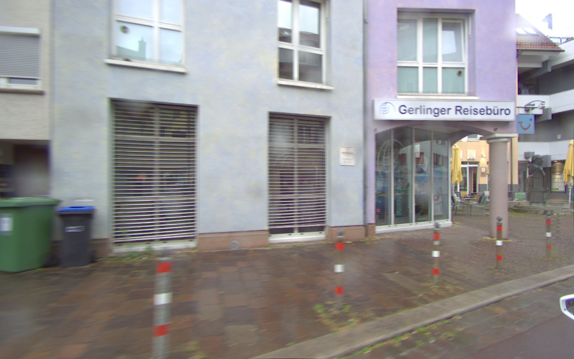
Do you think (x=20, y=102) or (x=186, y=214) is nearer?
(x=186, y=214)

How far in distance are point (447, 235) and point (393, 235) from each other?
1548 mm

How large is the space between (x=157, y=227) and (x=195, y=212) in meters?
0.78

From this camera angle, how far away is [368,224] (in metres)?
7.40

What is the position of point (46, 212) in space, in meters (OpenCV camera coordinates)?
(-3.92, 0.48, 4.75)

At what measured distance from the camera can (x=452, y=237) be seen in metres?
7.55

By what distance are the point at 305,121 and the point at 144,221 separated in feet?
15.7

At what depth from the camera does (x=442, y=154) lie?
1045cm

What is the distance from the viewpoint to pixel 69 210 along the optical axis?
15.7 feet

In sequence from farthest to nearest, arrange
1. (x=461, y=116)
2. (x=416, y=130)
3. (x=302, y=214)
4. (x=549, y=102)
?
1. (x=549, y=102)
2. (x=416, y=130)
3. (x=461, y=116)
4. (x=302, y=214)

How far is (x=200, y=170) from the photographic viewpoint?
5.87 meters

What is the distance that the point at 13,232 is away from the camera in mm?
4274

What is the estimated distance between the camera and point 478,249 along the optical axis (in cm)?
631

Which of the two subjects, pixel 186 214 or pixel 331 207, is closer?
pixel 186 214

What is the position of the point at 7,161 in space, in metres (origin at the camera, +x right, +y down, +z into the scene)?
(-7.33, -0.52, 7.65)

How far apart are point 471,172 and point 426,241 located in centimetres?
1995

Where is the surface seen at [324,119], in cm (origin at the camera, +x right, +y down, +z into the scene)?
(86, -145, 713)

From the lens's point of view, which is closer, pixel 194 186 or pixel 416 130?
pixel 194 186

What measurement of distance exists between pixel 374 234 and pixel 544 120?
26.3 metres

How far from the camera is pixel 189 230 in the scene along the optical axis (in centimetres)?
635

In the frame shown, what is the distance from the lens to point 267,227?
22.5ft

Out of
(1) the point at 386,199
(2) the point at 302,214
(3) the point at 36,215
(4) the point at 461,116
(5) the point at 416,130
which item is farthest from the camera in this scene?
(5) the point at 416,130

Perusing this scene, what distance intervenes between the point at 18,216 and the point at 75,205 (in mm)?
696
